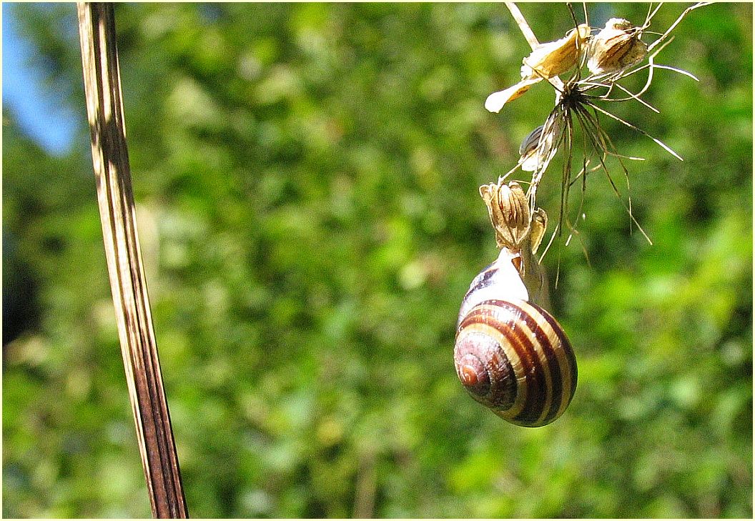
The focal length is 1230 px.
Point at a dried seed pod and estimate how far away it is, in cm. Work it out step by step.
Pixel: (555, 55)
Edges: (522, 77), (589, 33)
Span in the image = sqrt((589 - 522)**2 + (77 - 33)**2) = 80 px
True span ~ 1.1 cm
Depth = focal length * true span / span in the image = 1230 * 1.1 / 80 = 16.9 cm
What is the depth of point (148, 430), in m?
0.15
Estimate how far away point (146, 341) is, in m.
0.15
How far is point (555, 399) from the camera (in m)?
0.17
